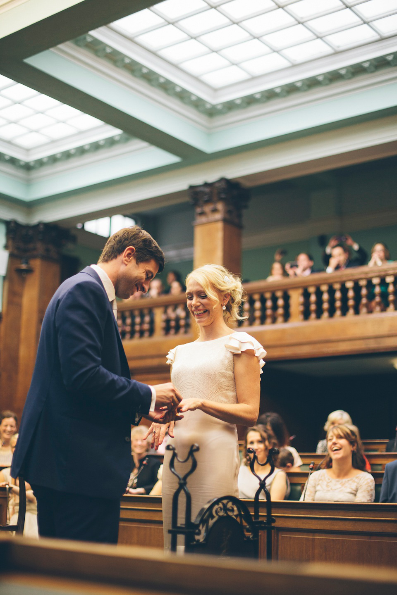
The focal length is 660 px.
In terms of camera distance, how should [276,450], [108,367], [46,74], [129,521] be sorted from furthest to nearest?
[46,74] → [129,521] → [276,450] → [108,367]

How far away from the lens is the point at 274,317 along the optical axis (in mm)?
9672

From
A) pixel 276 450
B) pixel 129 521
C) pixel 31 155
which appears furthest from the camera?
pixel 31 155

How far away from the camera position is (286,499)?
510 cm

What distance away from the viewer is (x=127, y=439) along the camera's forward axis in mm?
2191

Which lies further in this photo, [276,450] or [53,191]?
[53,191]

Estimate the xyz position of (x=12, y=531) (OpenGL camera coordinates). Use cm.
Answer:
(-105, -132, -372)

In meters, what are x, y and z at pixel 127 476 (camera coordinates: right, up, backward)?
(-0.23, -0.59, -2.15)

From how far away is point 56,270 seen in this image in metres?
12.1

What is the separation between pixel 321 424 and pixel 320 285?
3.49m

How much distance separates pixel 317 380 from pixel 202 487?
9.33 metres

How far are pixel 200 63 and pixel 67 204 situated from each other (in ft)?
13.7

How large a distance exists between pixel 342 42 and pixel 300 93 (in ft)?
3.08

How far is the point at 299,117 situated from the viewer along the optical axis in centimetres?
893

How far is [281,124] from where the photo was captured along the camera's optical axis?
29.8ft

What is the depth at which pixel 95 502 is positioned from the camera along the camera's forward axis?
81.0 inches

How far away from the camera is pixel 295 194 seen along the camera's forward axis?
13109mm

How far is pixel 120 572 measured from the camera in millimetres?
860

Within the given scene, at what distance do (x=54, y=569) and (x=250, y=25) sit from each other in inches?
307

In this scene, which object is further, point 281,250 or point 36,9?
point 281,250

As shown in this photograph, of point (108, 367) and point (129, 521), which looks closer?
point (108, 367)

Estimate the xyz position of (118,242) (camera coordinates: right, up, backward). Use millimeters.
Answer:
(-286, 197, -2361)

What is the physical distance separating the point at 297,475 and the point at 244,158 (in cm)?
549
